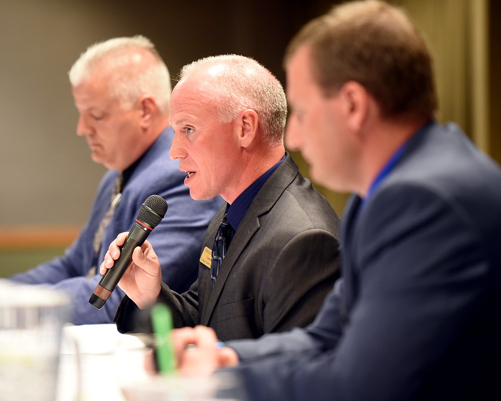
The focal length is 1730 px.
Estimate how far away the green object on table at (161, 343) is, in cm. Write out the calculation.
Endpoints: (159, 302), (167, 374)
True size: about 9.6 cm
Apparent size = sqrt((167 - 159)^2 + (374 - 302)^2) = 72 px
Depth = focal length * true size / apparent size = 1730 * 9.6 / 72 = 230.7 cm
